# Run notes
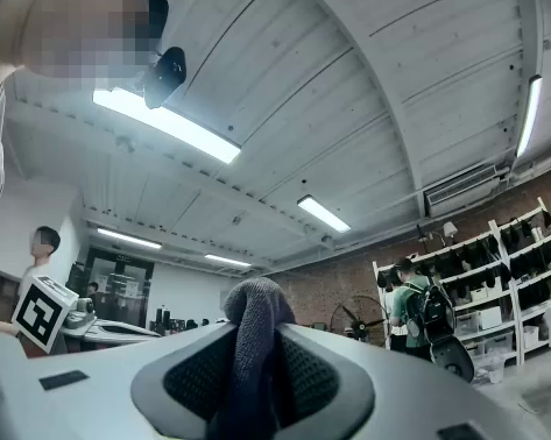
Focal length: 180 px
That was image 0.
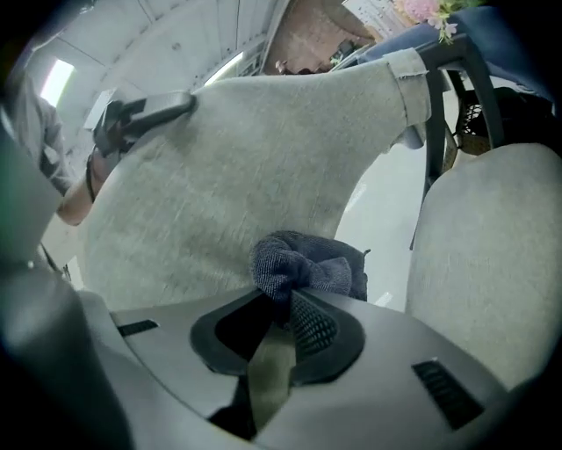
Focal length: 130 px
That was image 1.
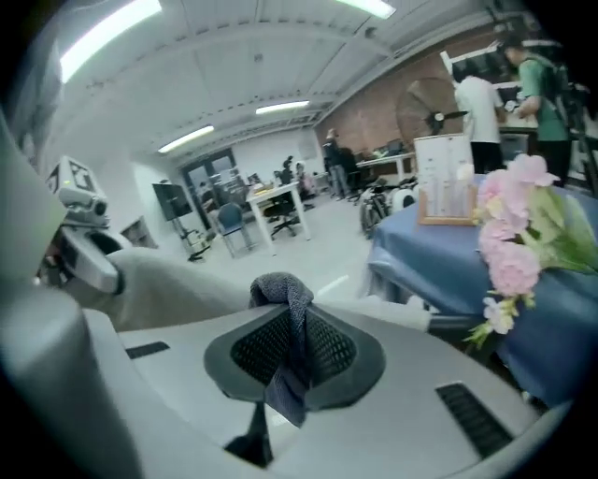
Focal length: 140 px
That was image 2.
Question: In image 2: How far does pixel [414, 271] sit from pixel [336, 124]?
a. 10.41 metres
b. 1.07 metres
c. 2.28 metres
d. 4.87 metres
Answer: d

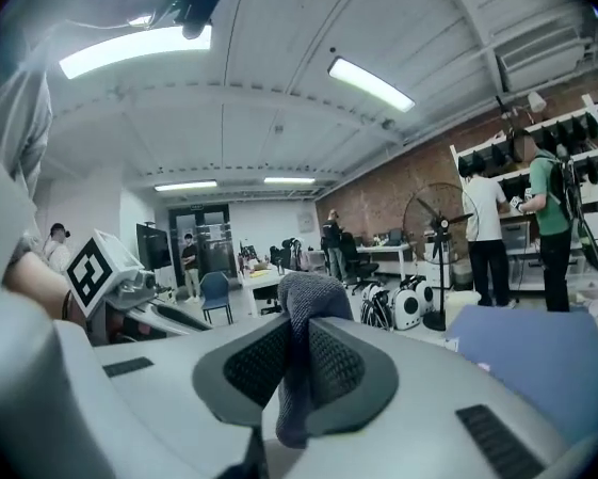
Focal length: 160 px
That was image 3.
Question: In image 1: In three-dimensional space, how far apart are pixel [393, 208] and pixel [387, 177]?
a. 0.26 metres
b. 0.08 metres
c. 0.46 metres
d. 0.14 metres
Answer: a

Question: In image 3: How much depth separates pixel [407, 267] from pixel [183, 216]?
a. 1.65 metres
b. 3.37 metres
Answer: a

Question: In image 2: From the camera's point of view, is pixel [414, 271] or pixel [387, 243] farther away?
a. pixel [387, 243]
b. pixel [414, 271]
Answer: a

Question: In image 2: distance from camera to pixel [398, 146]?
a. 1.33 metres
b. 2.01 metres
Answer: b

